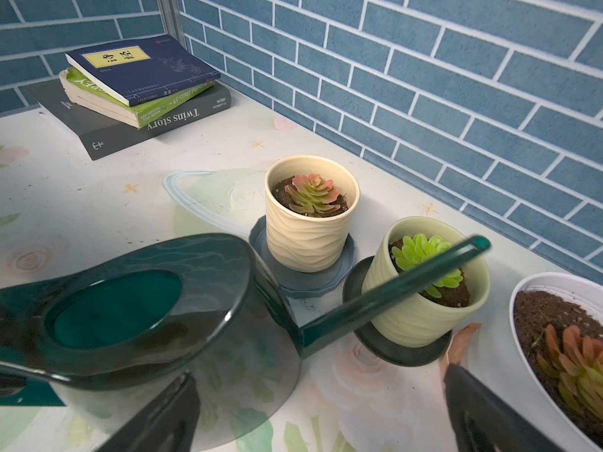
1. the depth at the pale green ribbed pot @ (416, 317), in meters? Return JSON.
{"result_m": 0.223}
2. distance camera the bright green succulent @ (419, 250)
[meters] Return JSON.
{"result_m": 0.242}
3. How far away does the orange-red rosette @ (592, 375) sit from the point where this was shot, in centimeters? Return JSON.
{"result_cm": 16.4}
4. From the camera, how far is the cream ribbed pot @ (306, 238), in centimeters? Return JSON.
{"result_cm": 26.6}
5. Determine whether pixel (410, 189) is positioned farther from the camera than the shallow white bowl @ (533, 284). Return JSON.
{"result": true}
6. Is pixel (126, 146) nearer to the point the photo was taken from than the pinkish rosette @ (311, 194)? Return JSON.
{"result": false}
